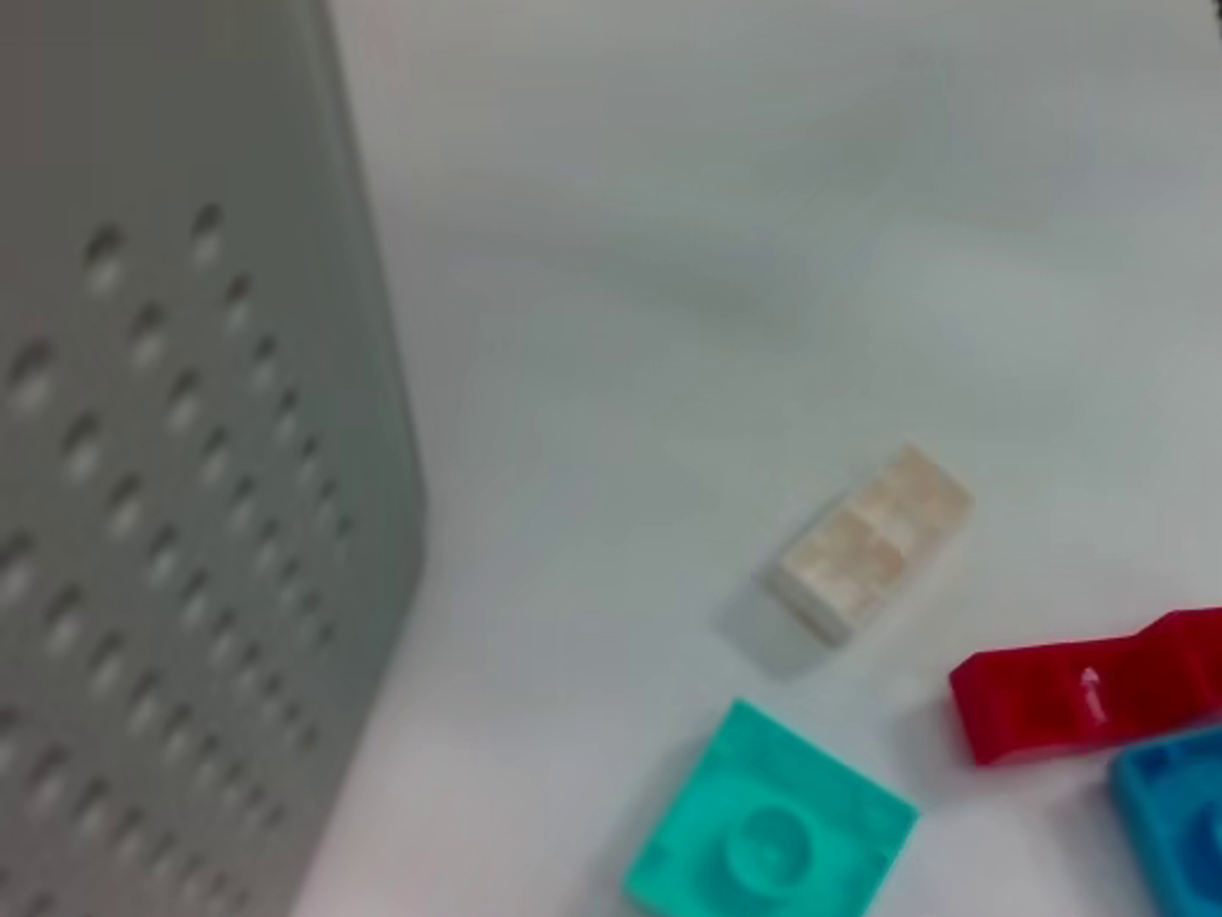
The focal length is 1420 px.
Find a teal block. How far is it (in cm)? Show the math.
Position in the image: (775, 847)
Endpoints: (678, 798), (864, 913)
Span in pixels = √((864 - 678)² + (913 - 798)²) = 219 px
Actual span ≈ 3.1 cm
Distance = focal length × actual span / span in pixels = 1420 × 3.1 / 219 = 20.1 cm
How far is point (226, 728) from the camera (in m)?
0.152
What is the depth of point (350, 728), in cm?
20.1
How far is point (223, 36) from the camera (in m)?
0.107
